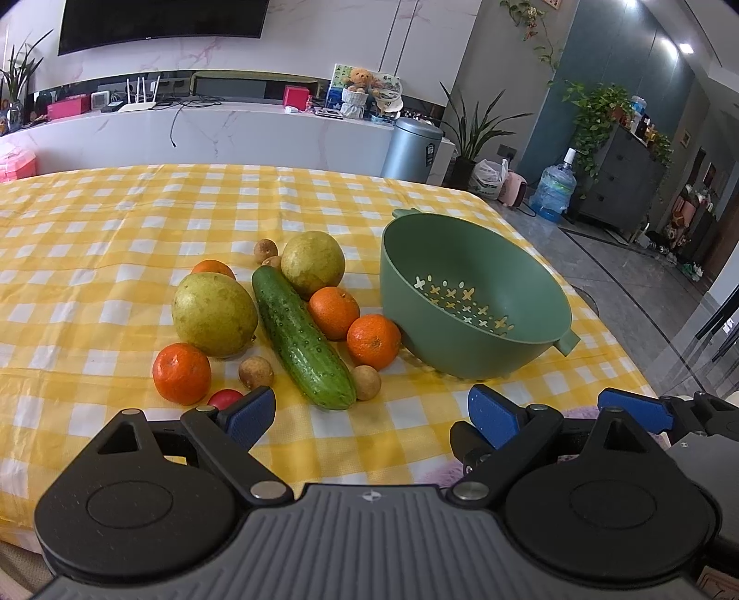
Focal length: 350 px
I need to know which of the cucumber and the green bowl is farther from the camera. The green bowl
Looking at the cucumber, how wide is it? ~3.7 centimetres
Depth to the yellow checked cloth, please. ~31.1 centimetres
So how far away from us is the orange at <180, 371> in this picture? ~20.0 centimetres
